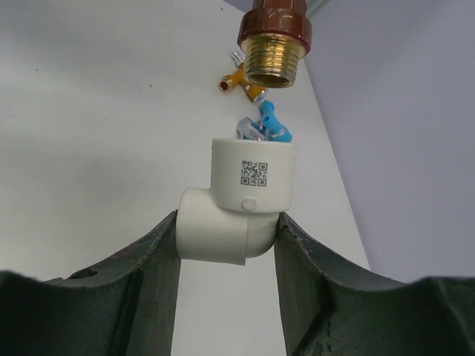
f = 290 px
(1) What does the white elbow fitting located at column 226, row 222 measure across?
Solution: Roughly 4.7 cm.
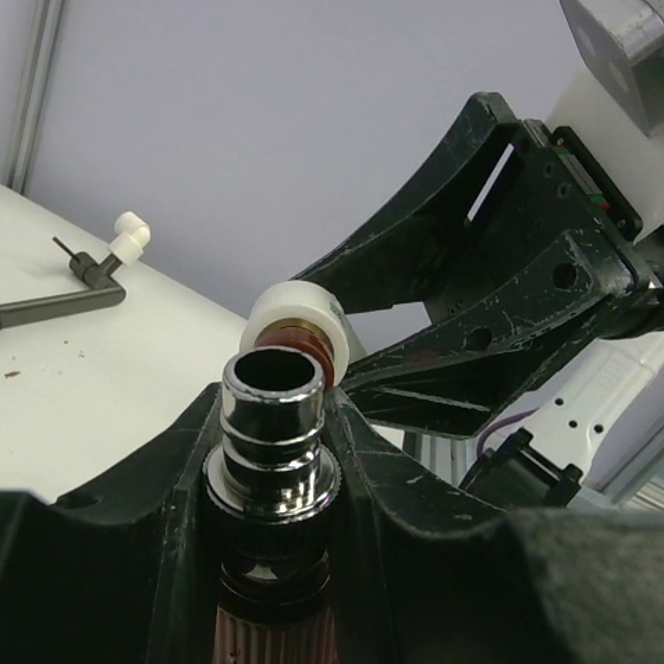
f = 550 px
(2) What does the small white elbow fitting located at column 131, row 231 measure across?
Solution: Roughly 5.6 cm.
